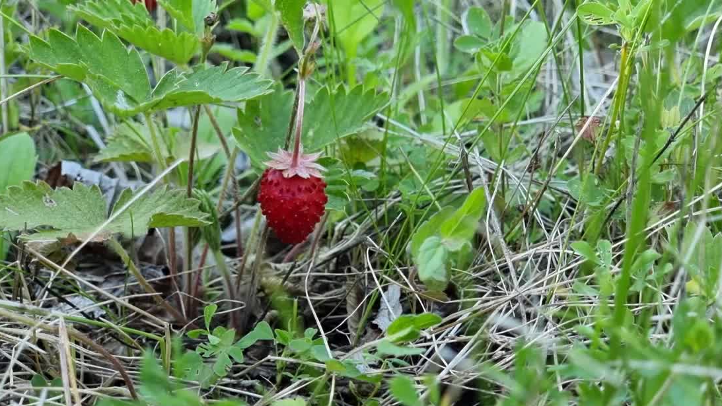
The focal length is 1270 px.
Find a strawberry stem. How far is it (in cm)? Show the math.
Location: (298, 123)
Edge pixels: (294, 169), (302, 78)
Size in the image = √((302 − 294)² + (169 − 78)²) = 91 px
Real size ≈ 1.8 cm
Distance = focal length × real size / size in the image = 1270 × 1.8 / 91 = 25.1 cm
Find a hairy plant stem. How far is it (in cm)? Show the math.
Location: (187, 229)
Edge pixels: (188, 319), (197, 105)
Size in the image = √((197 − 188)² + (319 − 105)²) = 214 px
Real size ≈ 4.6 cm
Distance = focal length × real size / size in the image = 1270 × 4.6 / 214 = 27.3 cm
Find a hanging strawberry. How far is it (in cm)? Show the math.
Location: (293, 187)
Edge pixels: (290, 243), (300, 78)
Size in the image = √((300 − 290)² + (243 − 78)²) = 165 px
Real size ≈ 3.2 cm
Distance = focal length × real size / size in the image = 1270 × 3.2 / 165 = 24.6 cm
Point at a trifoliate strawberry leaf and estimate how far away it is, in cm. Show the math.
Location: (131, 75)
Edge pixels: (33, 53), (266, 92)
Size in the image = √((266 − 33)² + (92 − 53)²) = 236 px
Real size ≈ 4.5 cm
Distance = focal length × real size / size in the image = 1270 × 4.5 / 236 = 24.2 cm
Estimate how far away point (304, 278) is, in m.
0.275
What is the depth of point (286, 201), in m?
0.245
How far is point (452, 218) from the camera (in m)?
0.236
